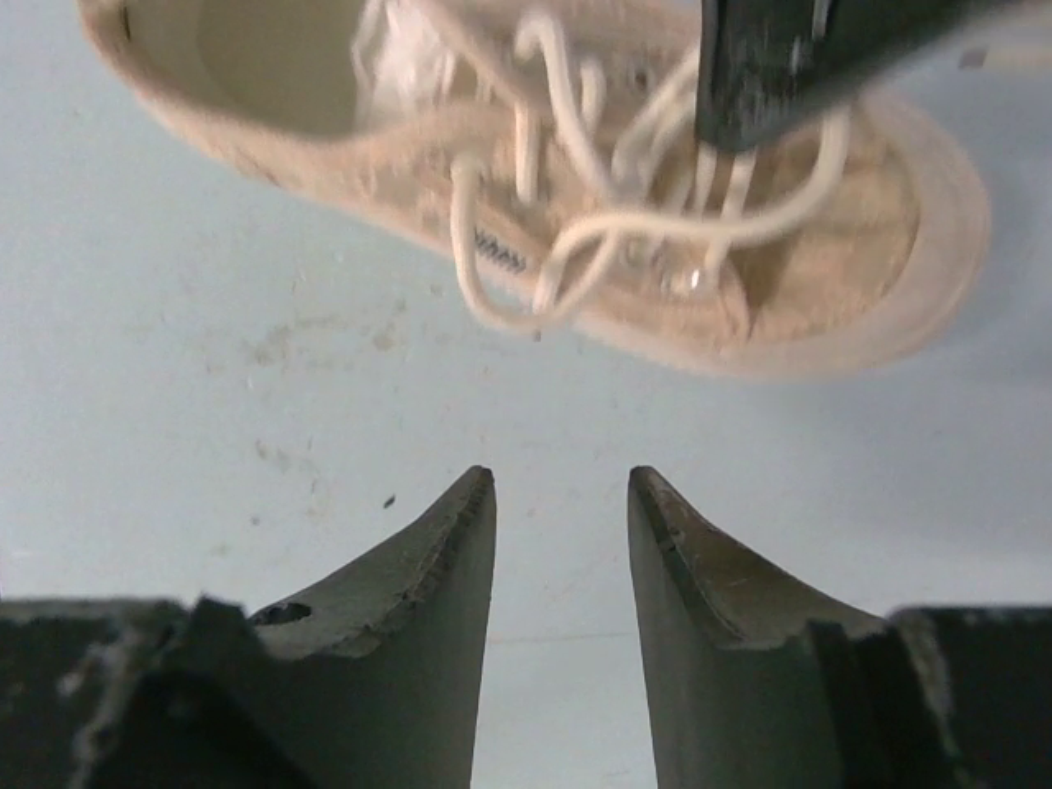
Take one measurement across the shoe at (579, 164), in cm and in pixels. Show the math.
True size ≈ 21.9 cm
Edge pixels: (103, 59), (983, 254)
Apparent size = √((983 - 103)² + (254 - 59)²) = 901 px
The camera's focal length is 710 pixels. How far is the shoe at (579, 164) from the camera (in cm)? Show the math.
Depth = focal length · true size / apparent size = 710 · 21.9 / 901 = 17.3 cm
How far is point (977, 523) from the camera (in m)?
0.275
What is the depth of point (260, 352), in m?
0.239
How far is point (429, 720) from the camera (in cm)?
9.0
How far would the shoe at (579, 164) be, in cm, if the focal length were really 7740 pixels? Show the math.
Depth = focal length · true size / apparent size = 7740 · 21.9 / 901 = 188.1 cm
